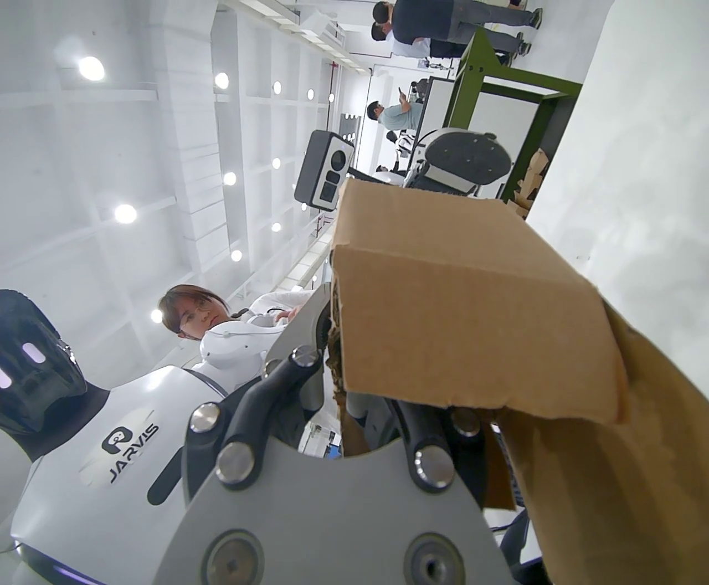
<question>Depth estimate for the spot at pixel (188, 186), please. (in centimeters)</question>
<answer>387.5 centimeters</answer>
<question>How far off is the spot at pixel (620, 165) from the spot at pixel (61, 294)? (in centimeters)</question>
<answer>445.1 centimeters</answer>
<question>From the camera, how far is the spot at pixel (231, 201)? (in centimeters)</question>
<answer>478.5 centimeters</answer>
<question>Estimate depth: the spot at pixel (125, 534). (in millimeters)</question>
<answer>251 millimeters</answer>
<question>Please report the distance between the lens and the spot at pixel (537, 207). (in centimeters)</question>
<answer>46.2 centimeters</answer>
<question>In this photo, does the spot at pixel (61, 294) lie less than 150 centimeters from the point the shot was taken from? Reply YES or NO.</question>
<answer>NO</answer>
